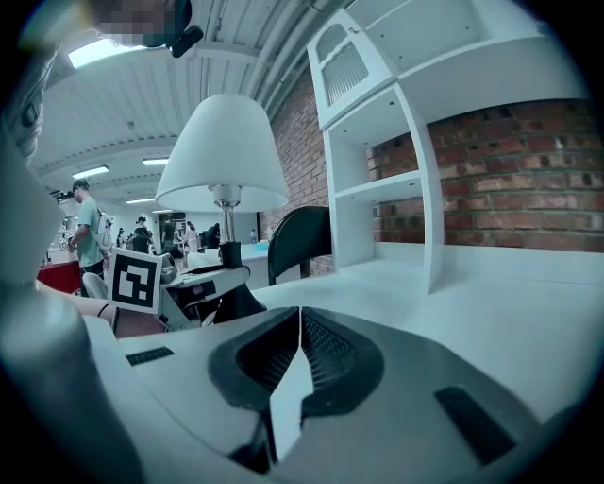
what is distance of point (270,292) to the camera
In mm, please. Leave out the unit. 346
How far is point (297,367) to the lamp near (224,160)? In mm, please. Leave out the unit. 267
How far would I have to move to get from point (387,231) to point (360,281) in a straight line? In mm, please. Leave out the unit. 356
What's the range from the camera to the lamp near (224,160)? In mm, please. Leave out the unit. 134
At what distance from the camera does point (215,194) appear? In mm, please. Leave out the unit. 206
